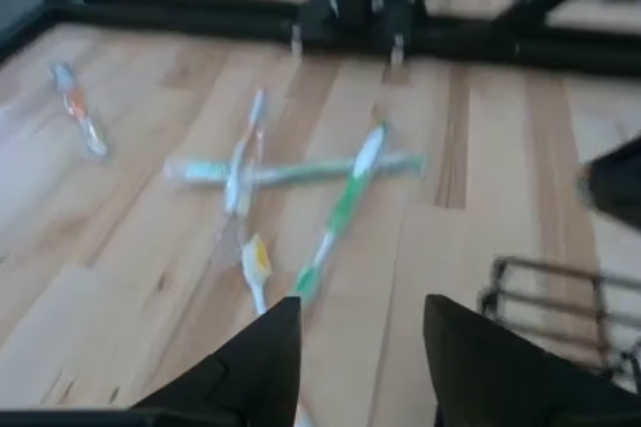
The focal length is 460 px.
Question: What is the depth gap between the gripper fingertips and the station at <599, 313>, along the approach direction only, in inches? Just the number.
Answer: 5.9

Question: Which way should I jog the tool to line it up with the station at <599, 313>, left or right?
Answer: right

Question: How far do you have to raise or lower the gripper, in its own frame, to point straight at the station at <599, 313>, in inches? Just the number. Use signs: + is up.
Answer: -3.4

